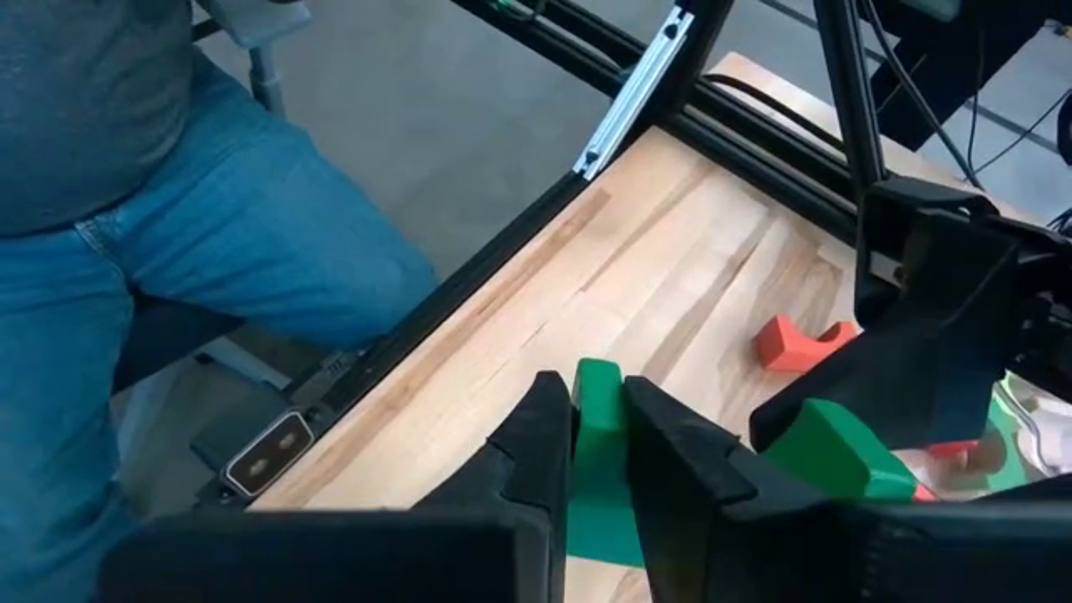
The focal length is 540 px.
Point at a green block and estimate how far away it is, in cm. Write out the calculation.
Location: (600, 520)
Opposite edges: (605, 362), (605, 560)
Size in the image = 560 - 362 = 198 px
Actual size ~ 3.9 cm
Depth = focal length * actual size / size in the image = 540 * 3.9 / 198 = 10.6 cm
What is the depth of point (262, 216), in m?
0.63
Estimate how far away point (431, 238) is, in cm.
136.8
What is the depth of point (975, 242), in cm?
13.4
